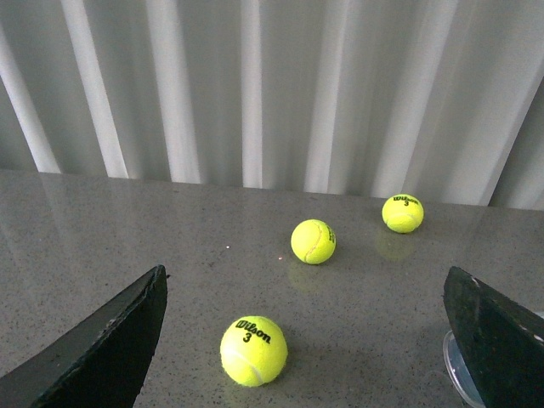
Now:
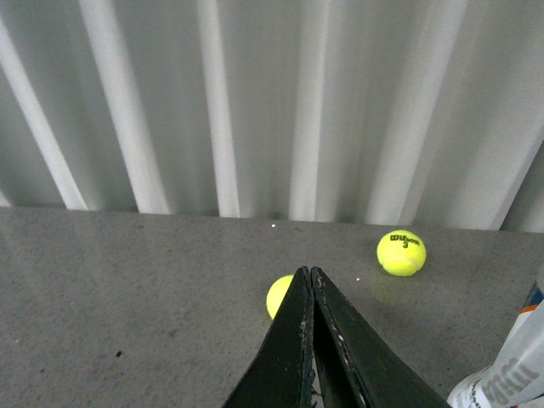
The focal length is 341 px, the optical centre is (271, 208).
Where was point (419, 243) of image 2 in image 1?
[418, 203]
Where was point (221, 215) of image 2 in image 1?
[245, 186]
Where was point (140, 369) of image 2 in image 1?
[187, 286]
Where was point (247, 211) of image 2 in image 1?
[268, 182]
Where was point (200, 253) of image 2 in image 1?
[229, 212]
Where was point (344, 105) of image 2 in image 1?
[356, 88]
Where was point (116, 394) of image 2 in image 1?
[169, 301]
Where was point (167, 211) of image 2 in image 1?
[199, 181]
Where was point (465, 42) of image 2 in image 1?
[456, 37]
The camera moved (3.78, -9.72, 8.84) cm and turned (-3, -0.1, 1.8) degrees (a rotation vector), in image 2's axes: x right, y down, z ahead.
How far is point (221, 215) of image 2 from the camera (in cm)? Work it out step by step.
Match in image 1: (245, 186)
Lens distortion: small
Without the rotation = (245, 186) rotated by (3, 0.1, -1.8) degrees = (245, 169)
Shift in y = 169 - 215 = -46 px
Pixels from centre = 169 - 208 = -39 px
Depth = (focal length * move down - pixels from centre * move ahead) / shift = (341 * (-9.72) - (-39) * 8.84) / (-46) = (-3314.52 - (-344.76)) / (-46) = -2969.76 / (-46) = 64.6 cm
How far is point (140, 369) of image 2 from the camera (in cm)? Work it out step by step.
Match in image 1: (187, 286)
Lens distortion: small
Without the rotation = (187, 286) rotated by (3, 0.1, -1.8) degrees = (191, 270)
Shift in y = 270 - 369 = -99 px
Pixels from centre = 270 - 208 = 62 px
Depth = (focal length * move down - pixels from centre * move ahead) / shift = (341 * (-9.72) - 62 * 8.84) / (-99) = (-3314.52 - 548.08) / (-99) = -3862.6 / (-99) = 39.0 cm
